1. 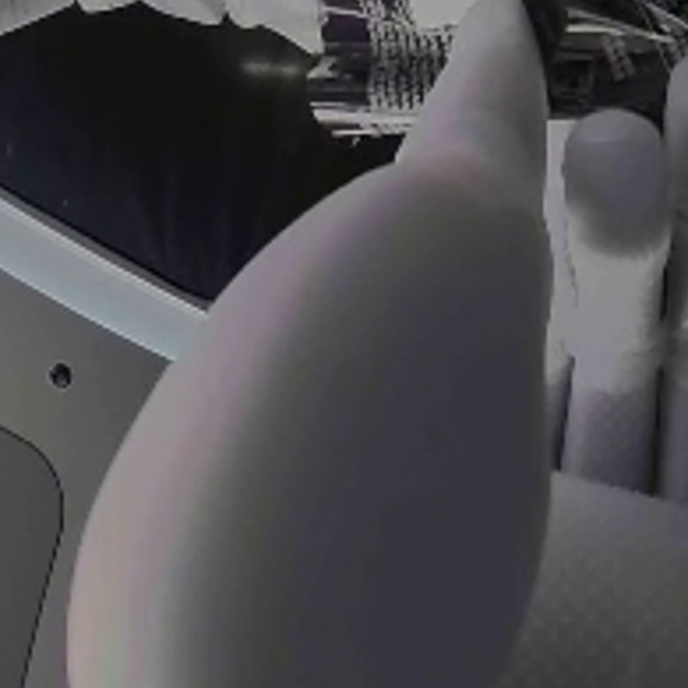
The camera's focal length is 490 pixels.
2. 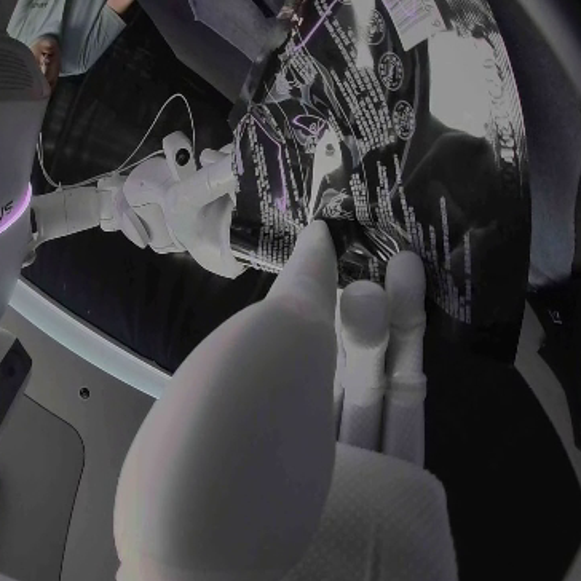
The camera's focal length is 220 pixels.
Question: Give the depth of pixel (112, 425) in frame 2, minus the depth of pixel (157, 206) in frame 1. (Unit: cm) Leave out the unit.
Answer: -59

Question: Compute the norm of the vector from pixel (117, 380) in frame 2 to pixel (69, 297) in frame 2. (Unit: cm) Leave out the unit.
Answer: 68

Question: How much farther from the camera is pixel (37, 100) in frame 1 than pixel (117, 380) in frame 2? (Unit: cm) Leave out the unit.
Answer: 19

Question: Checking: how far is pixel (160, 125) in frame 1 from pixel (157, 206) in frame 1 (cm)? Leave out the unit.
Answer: 26

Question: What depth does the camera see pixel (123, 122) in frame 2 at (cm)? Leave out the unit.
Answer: 87

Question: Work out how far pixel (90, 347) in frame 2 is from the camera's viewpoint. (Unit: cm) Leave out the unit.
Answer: 113

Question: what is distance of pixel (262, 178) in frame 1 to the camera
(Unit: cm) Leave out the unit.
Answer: 158

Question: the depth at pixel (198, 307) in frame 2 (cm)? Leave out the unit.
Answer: 153

